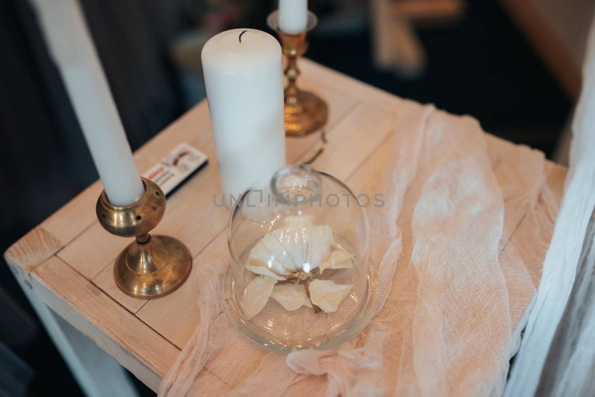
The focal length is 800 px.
The glass cloche dome seen at (x=300, y=261) is roughly 4.3 inches across.
For the dried white flower seen at (x=295, y=267), the width is 3.3 inches.
End to end, the brass candlestick holder seen at (x=295, y=98) spans about 5.0 inches.
The width of the white pillar candle seen at (x=245, y=105) is 2.4 inches.
Between the brass candlestick holder seen at (x=295, y=98) and the glass cloche dome seen at (x=300, y=261), the one closer to the camera is the glass cloche dome.
As the crow flies, the white pillar candle seen at (x=245, y=105) to the glass cloche dome seen at (x=300, y=261) is 5.3 inches.
